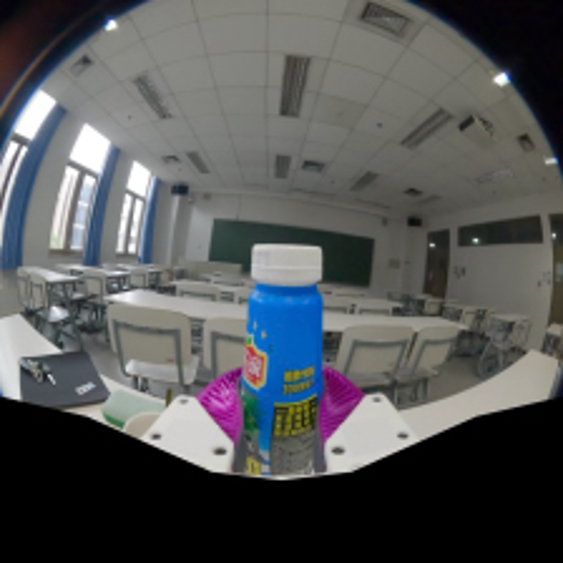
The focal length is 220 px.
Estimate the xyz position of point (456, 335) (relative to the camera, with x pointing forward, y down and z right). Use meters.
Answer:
(1.112, 0.378, 1.200)

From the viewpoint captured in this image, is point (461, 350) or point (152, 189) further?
point (152, 189)

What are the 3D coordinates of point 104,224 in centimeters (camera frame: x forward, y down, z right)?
(309.0, -107.9, -344.0)

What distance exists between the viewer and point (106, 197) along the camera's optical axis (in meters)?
2.802

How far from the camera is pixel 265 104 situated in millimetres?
2000

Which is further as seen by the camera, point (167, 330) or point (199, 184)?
point (199, 184)

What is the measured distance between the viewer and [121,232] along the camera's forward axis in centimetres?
397.6

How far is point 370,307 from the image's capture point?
2.111 meters

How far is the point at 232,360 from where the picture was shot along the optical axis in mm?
967

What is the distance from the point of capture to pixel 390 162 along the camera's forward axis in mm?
3063

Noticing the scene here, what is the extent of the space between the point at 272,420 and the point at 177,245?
6416 millimetres

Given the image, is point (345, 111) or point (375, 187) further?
point (375, 187)

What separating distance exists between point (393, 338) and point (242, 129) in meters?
3.206

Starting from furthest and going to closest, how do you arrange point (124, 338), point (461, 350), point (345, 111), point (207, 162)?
point (207, 162), point (461, 350), point (345, 111), point (124, 338)

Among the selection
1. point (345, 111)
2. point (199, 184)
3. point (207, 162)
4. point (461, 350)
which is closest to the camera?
point (345, 111)

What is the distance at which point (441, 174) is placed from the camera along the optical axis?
2.858 metres

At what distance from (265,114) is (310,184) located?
2749 mm

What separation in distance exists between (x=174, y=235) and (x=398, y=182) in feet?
18.789

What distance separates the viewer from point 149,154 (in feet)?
10.394

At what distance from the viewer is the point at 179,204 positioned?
5499mm

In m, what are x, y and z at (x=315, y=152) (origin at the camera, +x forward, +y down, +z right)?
(3.223, -2.160, 0.566)

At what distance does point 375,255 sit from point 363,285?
102.0 centimetres

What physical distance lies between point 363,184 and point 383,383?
14.440 ft
